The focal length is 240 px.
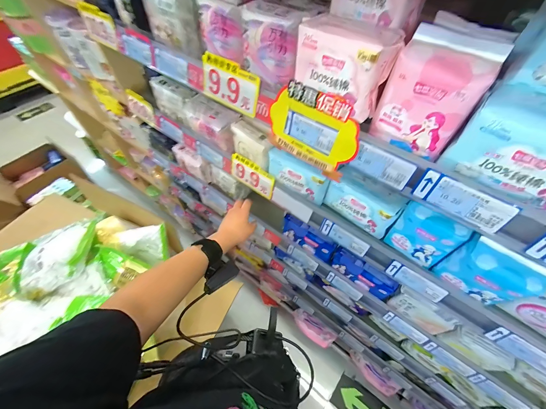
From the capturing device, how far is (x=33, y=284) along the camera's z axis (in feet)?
2.204

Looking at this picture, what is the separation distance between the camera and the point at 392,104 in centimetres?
27.2

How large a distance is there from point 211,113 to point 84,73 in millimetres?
717

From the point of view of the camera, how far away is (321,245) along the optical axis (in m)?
0.595

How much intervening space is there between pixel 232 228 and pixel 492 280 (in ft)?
1.458

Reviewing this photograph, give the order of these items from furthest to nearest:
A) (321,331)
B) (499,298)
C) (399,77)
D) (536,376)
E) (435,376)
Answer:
(321,331) > (435,376) > (536,376) > (499,298) > (399,77)

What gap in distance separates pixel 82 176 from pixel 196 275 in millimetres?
1672

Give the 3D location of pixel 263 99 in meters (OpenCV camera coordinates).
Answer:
(-0.015, -0.163, 0.378)

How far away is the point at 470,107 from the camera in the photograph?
0.761 feet

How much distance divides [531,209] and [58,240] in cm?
97.9

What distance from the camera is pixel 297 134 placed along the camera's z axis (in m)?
0.362

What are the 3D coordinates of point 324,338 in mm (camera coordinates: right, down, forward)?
(226, 587, 1064)

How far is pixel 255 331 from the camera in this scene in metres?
0.448

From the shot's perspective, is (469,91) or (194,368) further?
(194,368)

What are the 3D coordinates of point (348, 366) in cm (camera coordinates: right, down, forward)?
(37.1, 79.3, 119.6)

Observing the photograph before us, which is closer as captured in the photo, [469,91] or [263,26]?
[469,91]

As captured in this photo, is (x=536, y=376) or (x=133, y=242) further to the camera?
(x=133, y=242)

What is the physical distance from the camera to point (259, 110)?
38.5 centimetres

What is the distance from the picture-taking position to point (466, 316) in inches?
16.14

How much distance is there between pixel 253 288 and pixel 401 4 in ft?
4.237

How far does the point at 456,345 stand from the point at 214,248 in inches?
21.01

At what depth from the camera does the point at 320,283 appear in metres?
0.798

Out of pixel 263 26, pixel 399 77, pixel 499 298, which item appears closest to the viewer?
pixel 399 77
